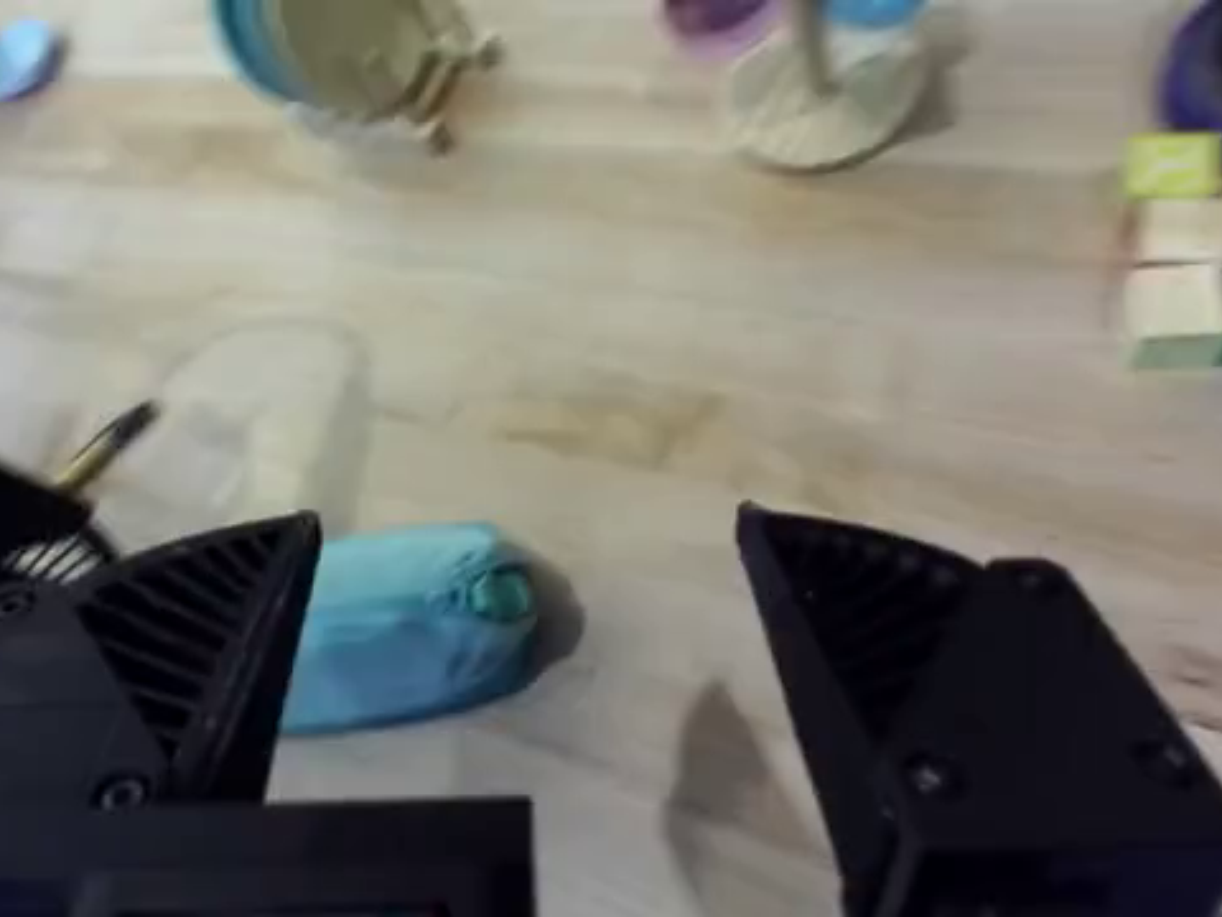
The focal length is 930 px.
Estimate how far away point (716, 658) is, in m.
0.395
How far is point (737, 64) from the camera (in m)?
0.503
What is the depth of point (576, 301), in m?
0.491
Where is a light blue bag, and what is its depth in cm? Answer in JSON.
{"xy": [418, 625], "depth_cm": 36.7}
